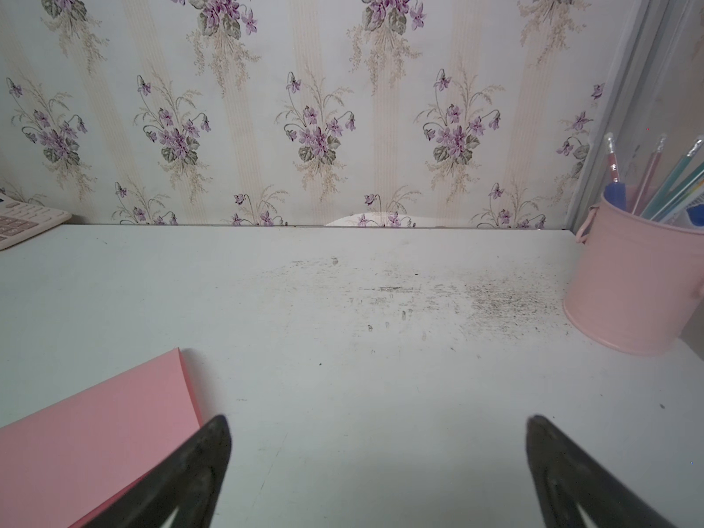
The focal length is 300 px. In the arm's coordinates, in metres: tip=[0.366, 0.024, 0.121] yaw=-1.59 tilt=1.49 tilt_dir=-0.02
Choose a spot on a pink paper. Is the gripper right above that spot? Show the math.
Pink paper: pixel (36, 475)
Where the gripper would land: below the image
Offset right in the image ≈ -0.225 m
Offset up in the image ≈ 0.043 m
Image right, in the arm's axes = (cos(yaw), sin(yaw)) = (cos(-1.59), sin(-1.59)) = (-0.019, -1.000)
Image up, in the arm's axes = (-sin(yaw), cos(yaw)) = (1.000, -0.019)
Move = offset right × image right + offset up × image up = -0.225 × (-0.019, -1.000) + 0.043 × (1.000, -0.019) = (0.047, 0.224) m
Goal = tip + move = (0.366, 0.024) + (0.047, 0.224) = (0.413, 0.248) m
Distance to move = √(0.047² + 0.224²) = 0.229 m
Lined up (within 0.02 m)? 0.229 ≥ 0.02, so no
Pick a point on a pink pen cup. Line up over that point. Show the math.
Pink pen cup: pixel (649, 266)
Where the gripper would land: below the image
Offset right in the image ≈ 0.230 m
Offset up in the image ≈ 0.157 m
Image right, in the arm's axes = (cos(yaw), sin(yaw)) = (cos(-1.59), sin(-1.59)) = (-0.019, -1.000)
Image up, in the arm's axes = (-sin(yaw), cos(yaw)) = (1.000, -0.019)
Move = offset right × image right + offset up × image up = 0.230 × (-0.019, -1.000) + 0.157 × (1.000, -0.019) = (0.153, -0.233) m
Goal = tip + move = (0.366, 0.024) + (0.153, -0.233) = (0.519, -0.209) m
Distance to move = √(0.153² + (-0.233)²) = 0.279 m
Lined up to begin with (within 0.02 m)? 0.279 ≥ 0.02, so no
